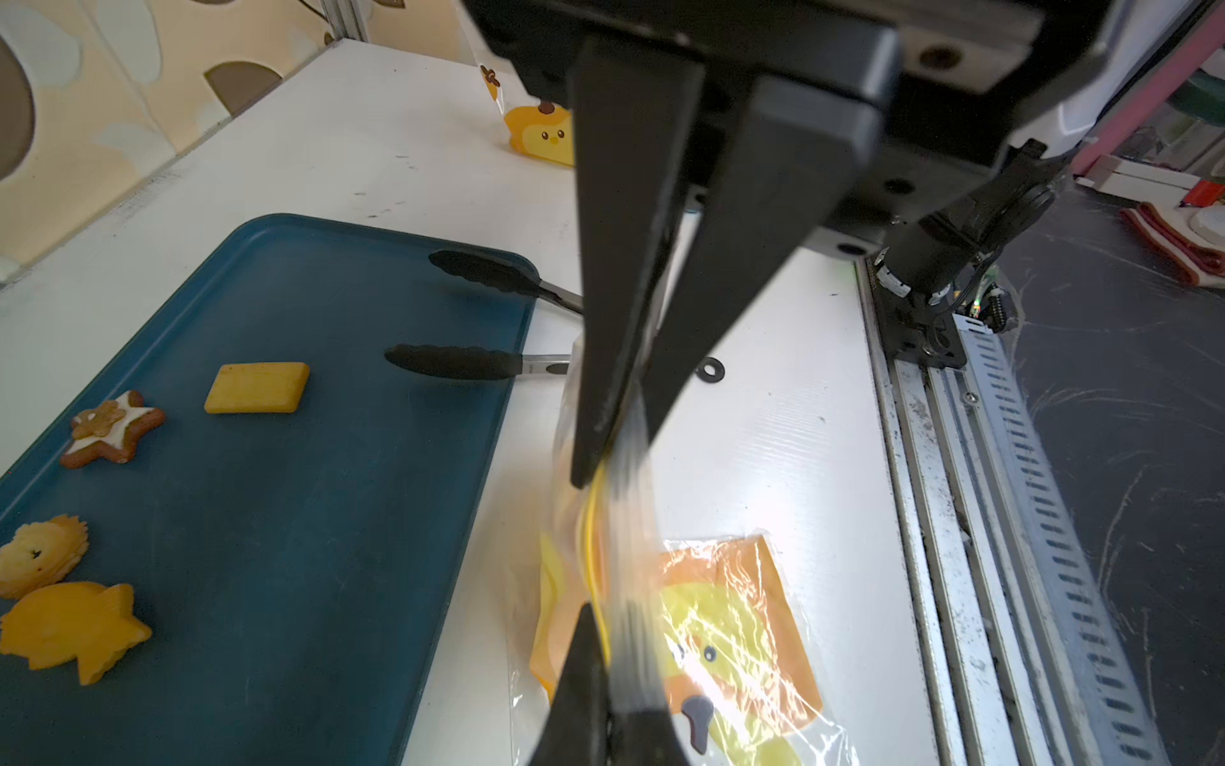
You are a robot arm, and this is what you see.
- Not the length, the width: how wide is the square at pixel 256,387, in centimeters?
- 3.5 cm
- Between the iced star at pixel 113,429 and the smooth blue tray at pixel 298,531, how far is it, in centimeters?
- 13.4 cm
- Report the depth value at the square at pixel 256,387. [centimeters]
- 28.9 cm
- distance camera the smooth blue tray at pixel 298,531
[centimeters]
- 25.4 cm
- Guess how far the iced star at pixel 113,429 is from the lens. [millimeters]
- 263 mm
